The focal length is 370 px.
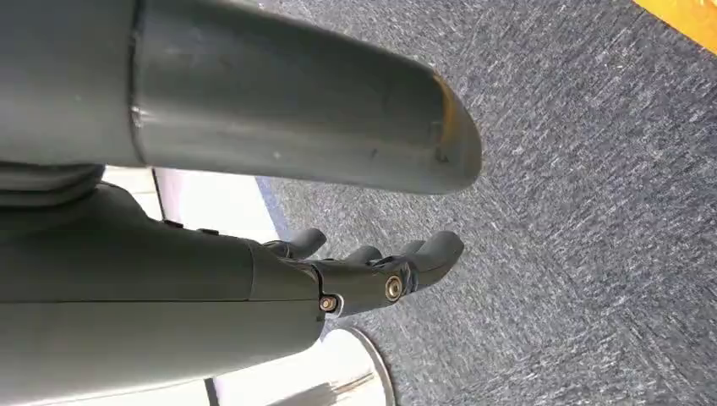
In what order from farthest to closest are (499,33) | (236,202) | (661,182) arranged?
(236,202) > (499,33) > (661,182)

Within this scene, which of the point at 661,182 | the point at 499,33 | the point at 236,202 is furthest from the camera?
the point at 236,202

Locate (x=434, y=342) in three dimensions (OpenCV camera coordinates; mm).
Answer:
(153, 281, 745)

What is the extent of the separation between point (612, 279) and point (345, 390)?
71.1 centimetres

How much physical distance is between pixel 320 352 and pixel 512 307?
26.02 inches

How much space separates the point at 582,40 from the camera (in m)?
0.475

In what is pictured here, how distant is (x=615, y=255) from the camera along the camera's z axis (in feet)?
1.540

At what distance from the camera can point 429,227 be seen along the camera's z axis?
0.732 meters

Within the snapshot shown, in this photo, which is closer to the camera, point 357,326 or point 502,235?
point 502,235

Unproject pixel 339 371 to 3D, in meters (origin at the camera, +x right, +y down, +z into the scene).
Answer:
(-0.054, 0.461, 1.012)

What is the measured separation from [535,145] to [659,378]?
335 mm

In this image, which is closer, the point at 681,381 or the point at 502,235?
the point at 681,381

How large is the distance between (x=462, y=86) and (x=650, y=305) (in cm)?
42.0

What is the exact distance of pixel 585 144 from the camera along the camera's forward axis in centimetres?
48.5

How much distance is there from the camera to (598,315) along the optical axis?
19.45 inches

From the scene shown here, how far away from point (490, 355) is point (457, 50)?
539 mm

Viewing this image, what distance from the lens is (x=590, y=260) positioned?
49.4 centimetres

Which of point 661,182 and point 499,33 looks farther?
point 499,33

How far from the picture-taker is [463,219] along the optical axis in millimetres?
662

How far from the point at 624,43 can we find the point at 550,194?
0.678 feet

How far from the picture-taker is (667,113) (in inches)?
16.24

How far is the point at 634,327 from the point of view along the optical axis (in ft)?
1.513

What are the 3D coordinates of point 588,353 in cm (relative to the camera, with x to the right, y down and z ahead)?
(32.3, 20.9, 50.9)
